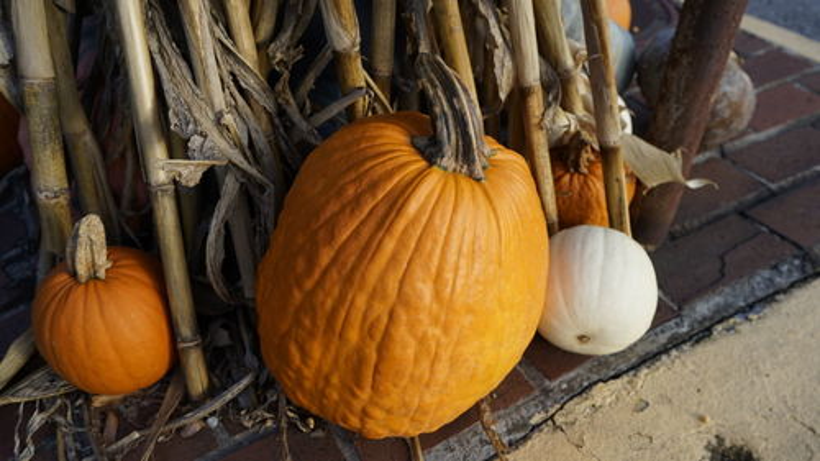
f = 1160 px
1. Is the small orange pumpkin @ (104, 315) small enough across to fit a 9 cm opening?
No
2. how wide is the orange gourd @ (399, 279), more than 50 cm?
No
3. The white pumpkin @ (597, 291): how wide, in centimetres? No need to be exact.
Approx. 11 cm
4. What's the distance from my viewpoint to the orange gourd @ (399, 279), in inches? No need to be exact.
Approx. 39 in
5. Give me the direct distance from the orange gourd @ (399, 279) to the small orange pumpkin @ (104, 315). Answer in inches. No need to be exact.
Approx. 11 in
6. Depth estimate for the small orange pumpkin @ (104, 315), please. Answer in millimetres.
Approx. 1060 mm
